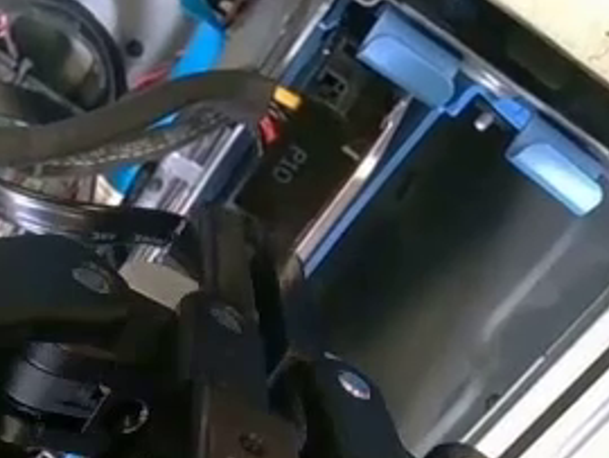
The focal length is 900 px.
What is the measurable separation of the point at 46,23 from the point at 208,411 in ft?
0.736

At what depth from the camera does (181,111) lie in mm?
146

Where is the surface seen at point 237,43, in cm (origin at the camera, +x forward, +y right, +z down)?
(18.3, -1.4, -3.7)

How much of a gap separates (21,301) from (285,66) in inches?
3.05

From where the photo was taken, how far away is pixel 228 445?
0.091 metres

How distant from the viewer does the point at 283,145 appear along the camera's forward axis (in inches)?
6.62

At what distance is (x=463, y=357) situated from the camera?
201 millimetres

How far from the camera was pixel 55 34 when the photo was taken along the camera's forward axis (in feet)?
0.960

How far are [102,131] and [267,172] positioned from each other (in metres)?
0.040

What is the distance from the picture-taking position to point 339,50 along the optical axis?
0.159 m

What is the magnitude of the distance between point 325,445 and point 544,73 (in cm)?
7.6

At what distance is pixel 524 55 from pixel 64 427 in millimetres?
95

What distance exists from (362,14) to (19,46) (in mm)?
170

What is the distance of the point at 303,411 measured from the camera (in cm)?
11.8

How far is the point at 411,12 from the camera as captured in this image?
0.154 meters

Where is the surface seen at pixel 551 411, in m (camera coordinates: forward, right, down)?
(0.166, 0.045, 0.034)

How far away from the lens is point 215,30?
19.2 centimetres

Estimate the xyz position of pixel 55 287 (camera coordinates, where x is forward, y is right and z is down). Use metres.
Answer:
(0.105, -0.030, 0.007)
